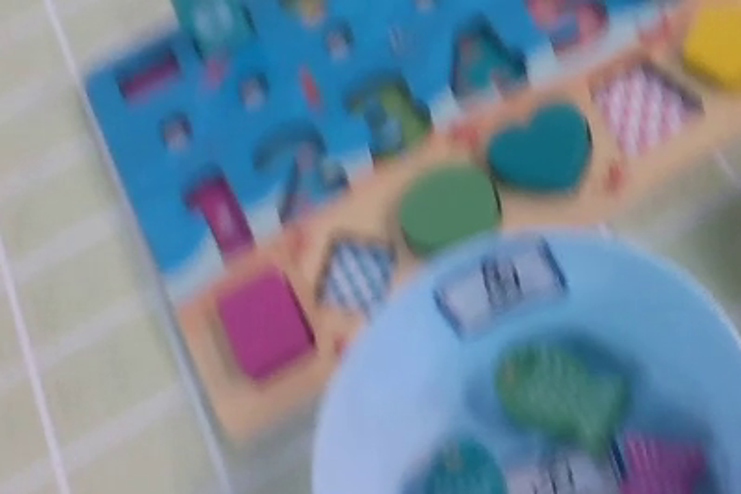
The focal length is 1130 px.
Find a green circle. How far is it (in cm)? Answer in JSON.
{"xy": [448, 207], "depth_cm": 38.3}
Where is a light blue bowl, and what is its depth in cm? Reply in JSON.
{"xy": [411, 389], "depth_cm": 33.6}
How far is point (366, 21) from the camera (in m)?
0.45
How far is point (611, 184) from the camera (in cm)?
38.5
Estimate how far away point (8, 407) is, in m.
0.39
